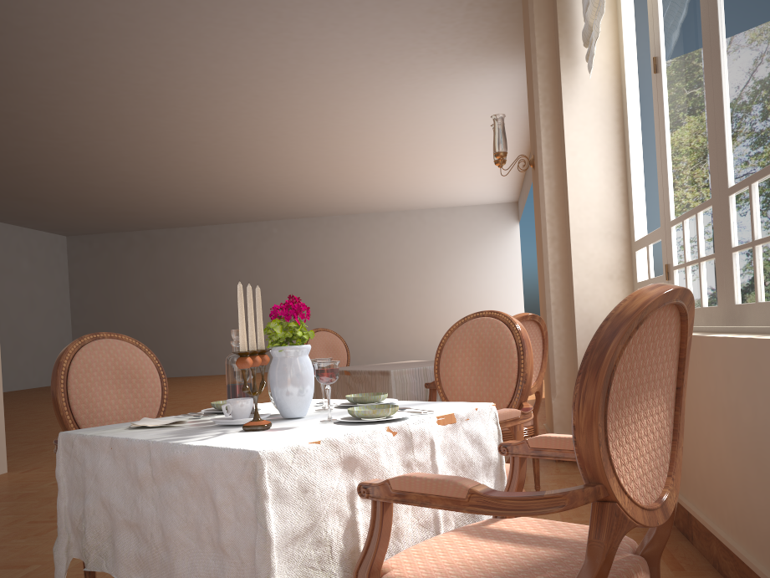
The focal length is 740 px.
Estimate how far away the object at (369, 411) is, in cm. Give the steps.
Edges: (348, 412), (398, 408)
Real size: about 11.5 cm
Apparent size = sqrt((398 - 348)^2 + (412 - 408)^2) = 50 px
Distance from the camera = focal length * real size / apparent size = 740 * 11.5 / 50 = 170.2 cm
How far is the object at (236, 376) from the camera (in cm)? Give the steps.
Edges: (236, 329), (236, 419)
Real size: about 22.4 cm
Apparent size = 419 - 329 = 90 px
Distance from the camera = focal length * real size / apparent size = 740 * 22.4 / 90 = 184.2 cm
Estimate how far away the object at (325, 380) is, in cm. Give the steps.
Edges: (318, 358), (330, 418)
Real size: about 15.9 cm
Apparent size = sqrt((330 - 318)^2 + (418 - 358)^2) = 61 px
Distance from the camera = focal length * real size / apparent size = 740 * 15.9 / 61 = 192.9 cm
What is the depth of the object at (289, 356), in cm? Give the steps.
Edges: (288, 295), (297, 418)
Real size: about 29.9 cm
Apparent size = sqrt((297 - 288)^2 + (418 - 295)^2) = 123 px
Distance from the camera = focal length * real size / apparent size = 740 * 29.9 / 123 = 179.9 cm
